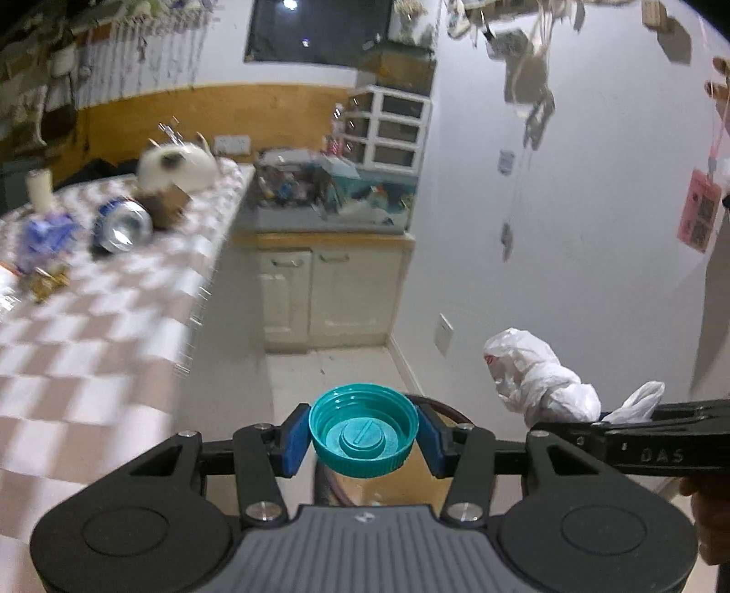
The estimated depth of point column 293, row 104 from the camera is 1.30 m.
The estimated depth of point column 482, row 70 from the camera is 0.68 m.
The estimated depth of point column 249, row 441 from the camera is 0.09 m.
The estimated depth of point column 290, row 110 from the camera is 1.31 m.
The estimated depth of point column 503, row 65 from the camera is 0.60 m.
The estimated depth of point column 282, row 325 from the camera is 1.28 m.
